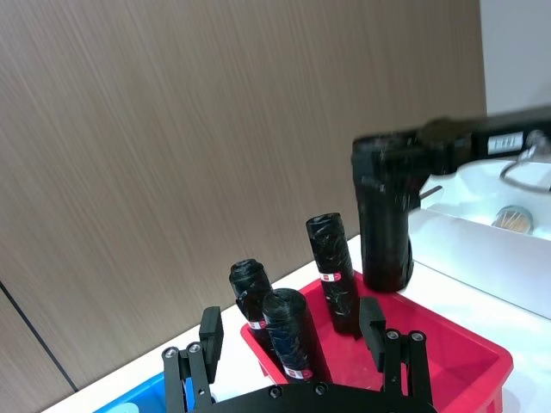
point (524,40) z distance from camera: 689 mm
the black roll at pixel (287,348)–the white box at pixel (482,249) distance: 288 mm
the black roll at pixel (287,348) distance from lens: 293 mm
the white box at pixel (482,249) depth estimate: 423 mm
